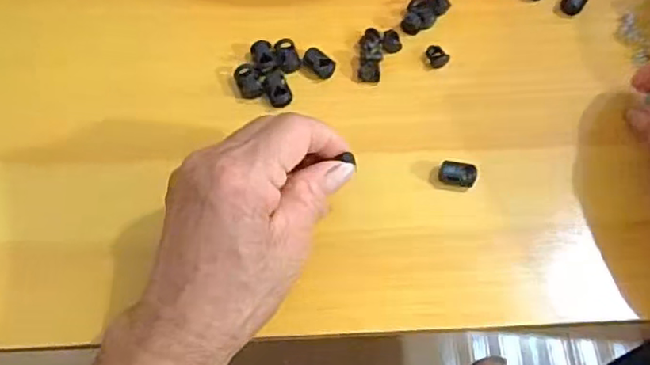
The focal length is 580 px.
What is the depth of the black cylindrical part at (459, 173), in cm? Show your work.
Opposite edges: (437, 173), (477, 177)
True span ≈ 2.3 cm
Span in the image = √((477 − 437)² + (177 − 173)²) = 40 px
Distance from the camera = focal length × true span / span in the image = 580 × 2.3 / 40 = 33.4 cm
